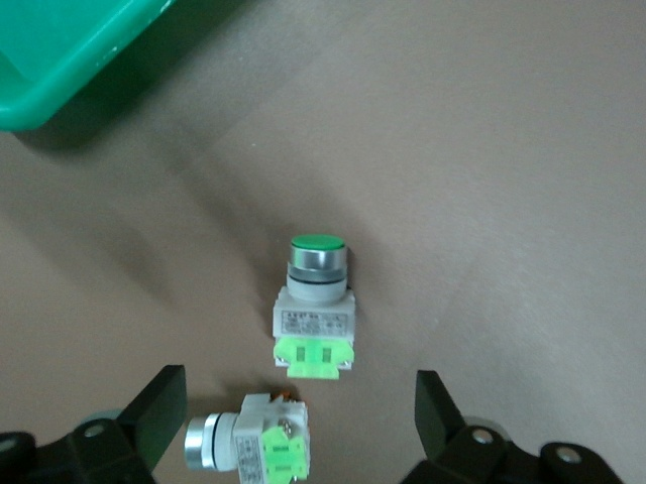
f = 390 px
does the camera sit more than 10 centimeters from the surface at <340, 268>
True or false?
True

